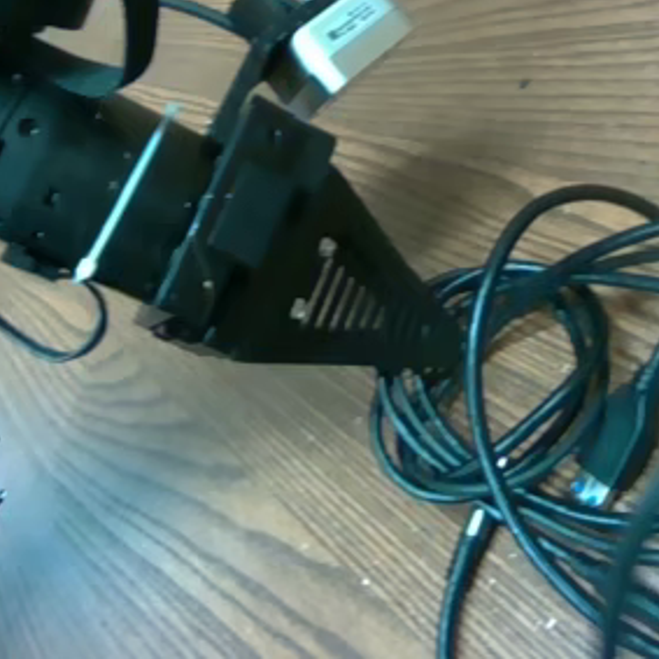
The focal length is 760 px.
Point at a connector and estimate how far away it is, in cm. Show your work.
Position in the image: (613, 459)
Opposite edges: (589, 503), (649, 387)
Apparent size = √((649 − 589)² + (503 − 387)²) = 131 px
Physical size ≈ 3.9 cm
Distance = focal length × physical size / apparent size = 760 × 3.9 / 131 = 22.6 cm
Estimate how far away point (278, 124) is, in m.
0.207
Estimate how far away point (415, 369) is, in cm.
25.7
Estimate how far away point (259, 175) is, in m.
0.203
